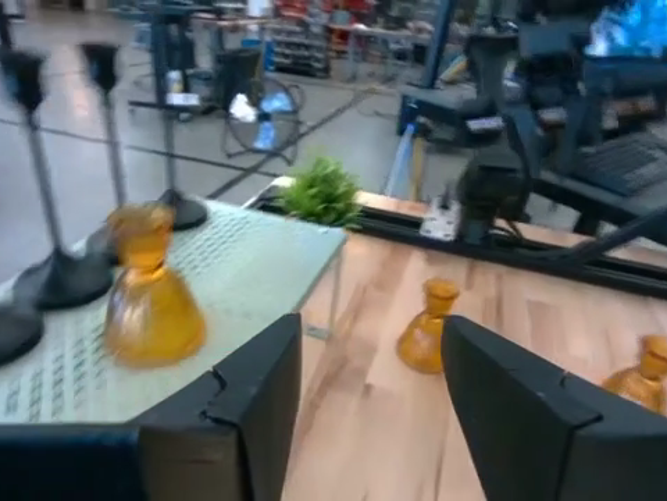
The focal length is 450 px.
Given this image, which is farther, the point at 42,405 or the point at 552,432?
the point at 42,405

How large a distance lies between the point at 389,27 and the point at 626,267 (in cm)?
521.6

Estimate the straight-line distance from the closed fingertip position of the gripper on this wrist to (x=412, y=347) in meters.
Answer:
0.410

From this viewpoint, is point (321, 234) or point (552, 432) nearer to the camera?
point (552, 432)

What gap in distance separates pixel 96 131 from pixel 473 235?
3.670 m

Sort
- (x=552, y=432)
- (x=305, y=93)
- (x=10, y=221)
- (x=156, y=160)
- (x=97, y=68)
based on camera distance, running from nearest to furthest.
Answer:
(x=552, y=432) < (x=97, y=68) < (x=10, y=221) < (x=156, y=160) < (x=305, y=93)

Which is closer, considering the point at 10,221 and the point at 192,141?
the point at 10,221

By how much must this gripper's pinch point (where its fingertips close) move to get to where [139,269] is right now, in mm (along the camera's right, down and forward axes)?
(-133, -8, 175)

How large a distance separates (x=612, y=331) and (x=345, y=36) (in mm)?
5431

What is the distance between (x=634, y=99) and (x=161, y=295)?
18.01 inches

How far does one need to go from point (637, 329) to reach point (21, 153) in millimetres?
3770

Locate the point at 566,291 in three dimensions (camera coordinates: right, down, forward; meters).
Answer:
(0.341, 0.060, 0.657)

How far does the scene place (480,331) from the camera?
0.095 m

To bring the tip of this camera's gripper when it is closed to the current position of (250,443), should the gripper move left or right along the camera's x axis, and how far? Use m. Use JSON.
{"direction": "left", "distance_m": 0.022}

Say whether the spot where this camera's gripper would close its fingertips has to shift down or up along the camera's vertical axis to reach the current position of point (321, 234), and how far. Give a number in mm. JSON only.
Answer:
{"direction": "up", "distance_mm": 36}

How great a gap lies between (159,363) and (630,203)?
2.776ft

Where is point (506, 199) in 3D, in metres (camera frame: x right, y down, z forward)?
(0.261, -0.077, 0.680)

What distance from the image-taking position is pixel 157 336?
28.5 cm

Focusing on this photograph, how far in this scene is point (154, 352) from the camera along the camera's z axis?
0.285m

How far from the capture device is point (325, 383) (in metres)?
0.469

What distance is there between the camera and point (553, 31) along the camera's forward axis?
412 millimetres

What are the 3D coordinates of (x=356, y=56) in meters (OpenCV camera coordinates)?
(0.275, -2.346, 5.453)

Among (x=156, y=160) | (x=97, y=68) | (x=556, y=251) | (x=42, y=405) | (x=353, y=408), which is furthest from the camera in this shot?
(x=156, y=160)

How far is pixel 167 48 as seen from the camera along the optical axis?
399.7 cm

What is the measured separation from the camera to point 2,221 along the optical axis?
238.0cm

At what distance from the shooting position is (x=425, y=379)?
485 mm

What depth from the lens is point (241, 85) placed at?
12.850 ft
